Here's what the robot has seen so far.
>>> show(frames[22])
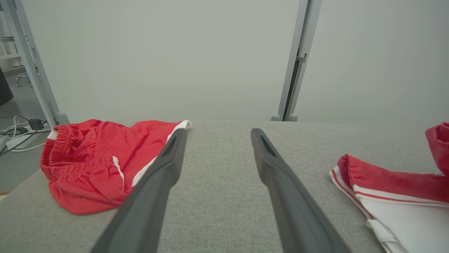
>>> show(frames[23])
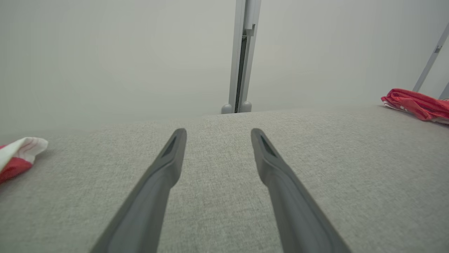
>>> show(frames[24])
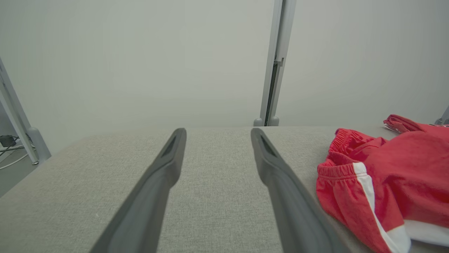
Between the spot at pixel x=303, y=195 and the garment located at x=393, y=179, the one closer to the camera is the spot at pixel x=303, y=195.
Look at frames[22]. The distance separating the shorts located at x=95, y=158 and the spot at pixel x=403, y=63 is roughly one thousand one hundred thirteen millimetres.
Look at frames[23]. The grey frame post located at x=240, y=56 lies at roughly five hundred ninety-nine millimetres from the camera.
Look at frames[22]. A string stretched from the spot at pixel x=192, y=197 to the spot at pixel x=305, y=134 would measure two hundred ninety-five millimetres.
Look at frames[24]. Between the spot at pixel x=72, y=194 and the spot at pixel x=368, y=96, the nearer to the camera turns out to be the spot at pixel x=72, y=194.
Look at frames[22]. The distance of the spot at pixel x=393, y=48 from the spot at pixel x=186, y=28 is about eight hundred forty-one millimetres.
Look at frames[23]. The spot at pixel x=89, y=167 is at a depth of one hundred sixty-nine millimetres.
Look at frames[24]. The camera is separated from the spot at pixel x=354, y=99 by eight hundred seventeen millimetres.
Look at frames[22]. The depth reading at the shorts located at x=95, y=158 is two hundred sixty-five millimetres.
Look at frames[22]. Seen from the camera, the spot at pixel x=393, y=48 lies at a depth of six hundred sixty millimetres.
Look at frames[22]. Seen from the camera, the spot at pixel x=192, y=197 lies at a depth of two hundred thirty-two millimetres.
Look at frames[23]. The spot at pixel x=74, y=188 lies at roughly one hundred forty-five millimetres from the camera.
